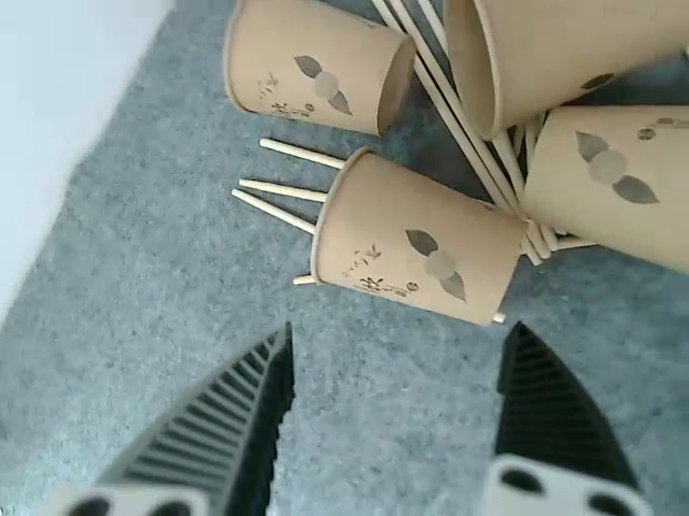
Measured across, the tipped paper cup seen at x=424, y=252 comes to 6.1 cm.
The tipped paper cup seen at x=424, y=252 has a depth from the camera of 21.4 cm.
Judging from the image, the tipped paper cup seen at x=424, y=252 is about 9.0 cm long.
